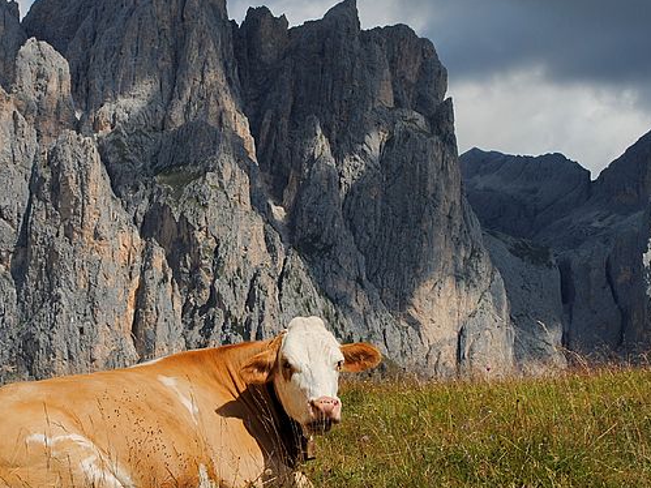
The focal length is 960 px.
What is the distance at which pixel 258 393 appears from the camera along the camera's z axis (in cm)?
904

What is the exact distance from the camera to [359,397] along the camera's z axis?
494 inches

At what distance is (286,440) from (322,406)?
1.03 metres

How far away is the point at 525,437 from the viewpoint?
904 cm

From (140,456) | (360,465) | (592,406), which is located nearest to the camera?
(140,456)

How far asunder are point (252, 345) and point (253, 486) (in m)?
1.86

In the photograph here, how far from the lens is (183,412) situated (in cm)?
825

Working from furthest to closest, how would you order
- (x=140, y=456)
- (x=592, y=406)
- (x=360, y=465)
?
(x=592, y=406), (x=360, y=465), (x=140, y=456)

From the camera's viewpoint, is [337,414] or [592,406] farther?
[592,406]

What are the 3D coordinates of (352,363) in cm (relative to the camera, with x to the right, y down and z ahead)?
(25, 112, 904)

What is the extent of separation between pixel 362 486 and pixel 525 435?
7.13 feet

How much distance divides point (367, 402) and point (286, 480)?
4.21 m

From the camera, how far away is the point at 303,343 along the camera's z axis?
860cm

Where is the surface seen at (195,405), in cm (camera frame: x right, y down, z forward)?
(-116, 144, 850)

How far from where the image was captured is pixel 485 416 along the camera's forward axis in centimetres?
1004

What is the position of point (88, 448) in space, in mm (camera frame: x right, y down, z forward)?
(-1771, 1528, 7033)

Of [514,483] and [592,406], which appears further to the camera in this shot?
[592,406]

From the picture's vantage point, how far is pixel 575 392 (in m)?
11.7

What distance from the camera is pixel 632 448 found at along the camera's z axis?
8.84m

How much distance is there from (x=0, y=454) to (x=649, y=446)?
18.9 ft

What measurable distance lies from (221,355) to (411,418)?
2.62m

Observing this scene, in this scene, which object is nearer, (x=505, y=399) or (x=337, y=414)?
(x=337, y=414)

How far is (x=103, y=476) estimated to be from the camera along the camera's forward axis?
694cm
